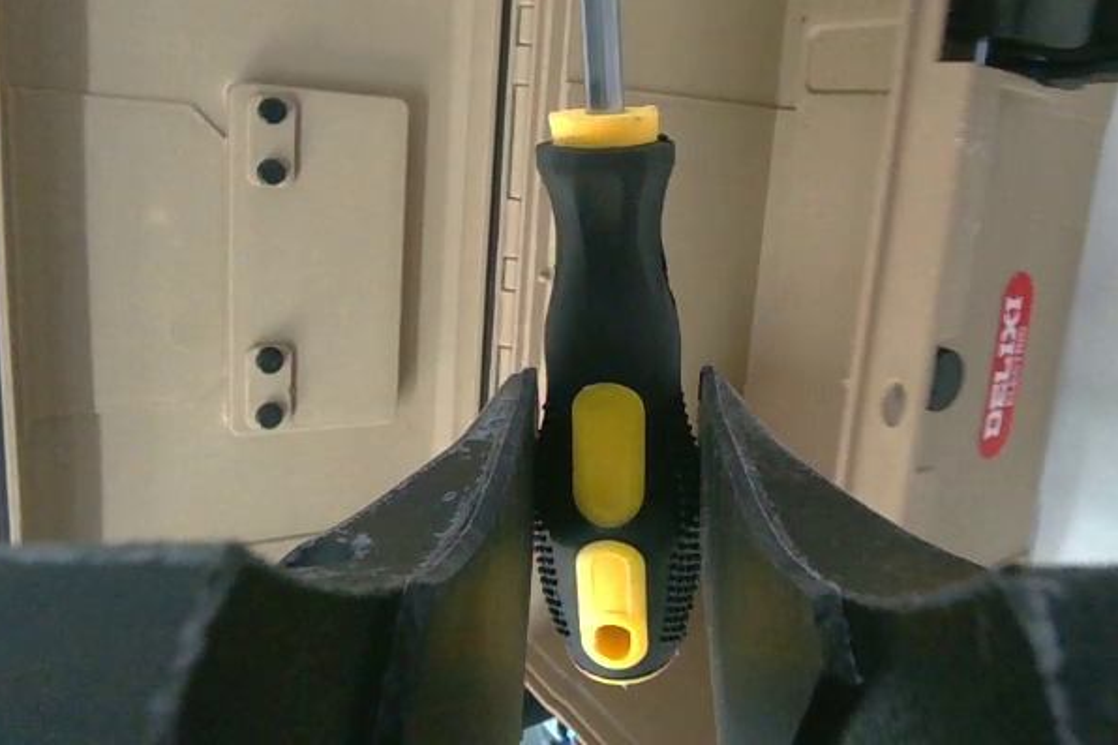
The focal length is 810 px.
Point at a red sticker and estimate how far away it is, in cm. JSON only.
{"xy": [1019, 293], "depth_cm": 32.2}
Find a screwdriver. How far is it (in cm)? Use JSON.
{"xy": [616, 445], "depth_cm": 12.5}
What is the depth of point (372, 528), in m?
0.079
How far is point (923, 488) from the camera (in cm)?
25.7
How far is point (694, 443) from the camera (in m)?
0.132
